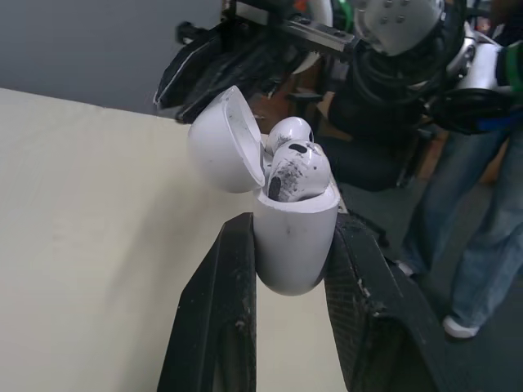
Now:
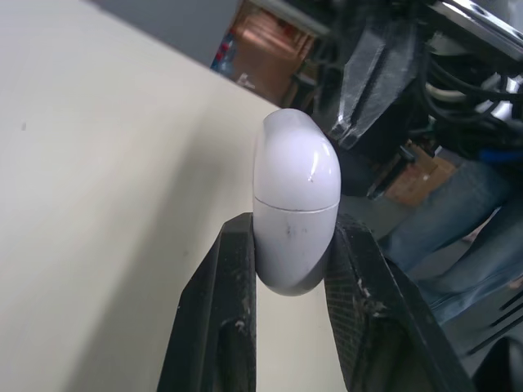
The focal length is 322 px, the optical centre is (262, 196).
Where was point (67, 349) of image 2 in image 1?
out of view
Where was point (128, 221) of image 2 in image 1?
[164, 288]
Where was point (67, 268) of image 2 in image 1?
[122, 343]
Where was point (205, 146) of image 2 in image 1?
[217, 198]
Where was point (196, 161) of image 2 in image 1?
[211, 214]
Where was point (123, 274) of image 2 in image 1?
[169, 336]
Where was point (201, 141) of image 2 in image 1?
[212, 194]
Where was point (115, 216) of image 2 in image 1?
[152, 287]
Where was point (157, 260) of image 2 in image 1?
hidden
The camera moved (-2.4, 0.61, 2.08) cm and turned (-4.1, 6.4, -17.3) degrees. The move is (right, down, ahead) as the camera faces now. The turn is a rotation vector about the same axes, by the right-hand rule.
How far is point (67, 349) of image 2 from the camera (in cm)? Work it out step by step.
In image 1: out of view, so can't triangulate
Estimated depth ≈ 12.3 cm
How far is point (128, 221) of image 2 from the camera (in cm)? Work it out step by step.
In image 1: (164, 288)
Lens distortion: small
Without the rotation = (164, 288) rotated by (4.1, -6.4, 17.3) degrees = (105, 228)
Shift in x = 105 − 128 = -23 px
Pixels from centre = 105 − 262 = -157 px
Depth = (focal length × move right − pixels from centre × move ahead) ÷ shift = (322 × (-2.4) − (-157) × 2.08) ÷ (-23) = (-772.8 − (-326.56)) ÷ (-23) = -446.24 ÷ (-23) = 19.4 cm
